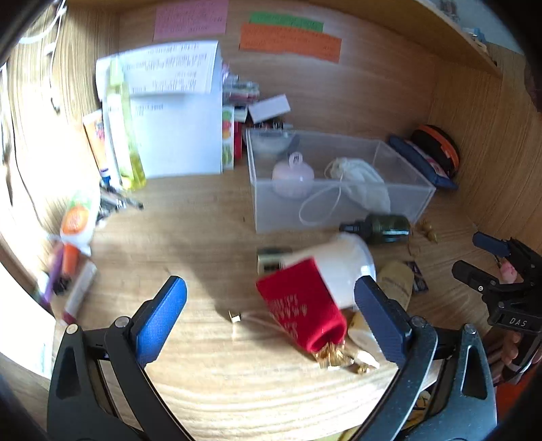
| front-most of the dark green bottle at <383, 228>, the white jar at <339, 268> | the white jar |
| the yellow bottle at <125, 136> to the white drawstring bag at <361, 185> dist | 12 in |
| range to the red pouch at <303, 305> | 5 in |
| the pink round case at <293, 171> depth | 11 in |
